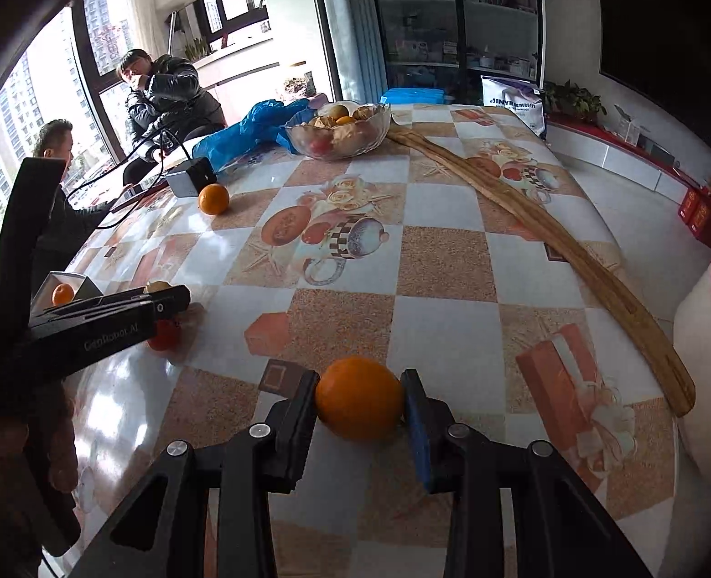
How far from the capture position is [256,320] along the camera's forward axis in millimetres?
165

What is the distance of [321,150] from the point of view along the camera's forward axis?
0.897 feet

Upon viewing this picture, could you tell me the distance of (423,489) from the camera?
0.313 ft

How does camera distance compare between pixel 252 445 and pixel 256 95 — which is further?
pixel 256 95

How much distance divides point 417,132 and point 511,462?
374mm

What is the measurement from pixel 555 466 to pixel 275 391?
0.419ft

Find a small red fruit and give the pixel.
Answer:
(163, 335)

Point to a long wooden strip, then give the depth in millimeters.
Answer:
(540, 221), 172 millimeters

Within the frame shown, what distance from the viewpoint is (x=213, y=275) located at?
7.81 inches

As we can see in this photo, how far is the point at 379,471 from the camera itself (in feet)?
0.340

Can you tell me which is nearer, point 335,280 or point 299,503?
point 299,503

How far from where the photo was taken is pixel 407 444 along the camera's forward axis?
110 millimetres

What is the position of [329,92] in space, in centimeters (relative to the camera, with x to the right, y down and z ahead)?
(-13.1, -97.8, 114.5)

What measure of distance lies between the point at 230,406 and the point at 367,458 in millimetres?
77

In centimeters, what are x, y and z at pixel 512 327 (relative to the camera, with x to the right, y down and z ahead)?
(8.7, 2.1, 13.8)

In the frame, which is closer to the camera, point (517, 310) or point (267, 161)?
point (517, 310)

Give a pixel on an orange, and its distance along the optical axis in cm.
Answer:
[360,397], 8.9 cm

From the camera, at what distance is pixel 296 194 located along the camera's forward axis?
0.255 metres

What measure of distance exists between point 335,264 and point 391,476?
0.131 metres

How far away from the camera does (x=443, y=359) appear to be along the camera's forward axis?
0.438 feet
